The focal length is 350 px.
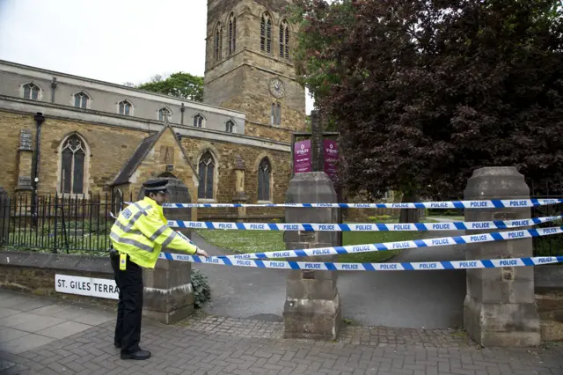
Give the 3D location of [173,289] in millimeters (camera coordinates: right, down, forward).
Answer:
(-1642, 1548, 5336)

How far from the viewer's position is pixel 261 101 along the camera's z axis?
114ft

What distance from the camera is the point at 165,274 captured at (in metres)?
5.22

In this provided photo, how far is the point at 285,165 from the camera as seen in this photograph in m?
28.2

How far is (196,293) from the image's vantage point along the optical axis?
6039 millimetres

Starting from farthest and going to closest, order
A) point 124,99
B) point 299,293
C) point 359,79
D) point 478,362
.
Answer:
point 124,99 > point 359,79 > point 299,293 > point 478,362

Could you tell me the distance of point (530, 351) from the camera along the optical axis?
4.07 metres

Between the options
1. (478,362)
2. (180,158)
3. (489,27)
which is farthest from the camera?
(180,158)

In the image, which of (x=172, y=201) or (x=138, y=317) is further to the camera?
(x=172, y=201)

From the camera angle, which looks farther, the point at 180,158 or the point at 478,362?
the point at 180,158

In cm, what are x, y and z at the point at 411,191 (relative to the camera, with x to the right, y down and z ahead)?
(296, 9, 798)

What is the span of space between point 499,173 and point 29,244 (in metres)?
8.78

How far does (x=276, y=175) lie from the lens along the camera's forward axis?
2759 centimetres

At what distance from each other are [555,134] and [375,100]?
3.04 m

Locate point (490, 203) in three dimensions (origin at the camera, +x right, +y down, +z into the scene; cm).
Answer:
(255, 20, 428)

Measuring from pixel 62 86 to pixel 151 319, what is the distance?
27888mm

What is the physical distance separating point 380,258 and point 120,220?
7915 mm

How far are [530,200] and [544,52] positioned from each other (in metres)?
3.48

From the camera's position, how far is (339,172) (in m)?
7.75

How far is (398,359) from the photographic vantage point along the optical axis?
3.94 metres

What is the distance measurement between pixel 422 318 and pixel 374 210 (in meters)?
29.1

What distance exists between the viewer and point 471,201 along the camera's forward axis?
436 cm

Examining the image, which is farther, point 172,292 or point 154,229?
point 172,292
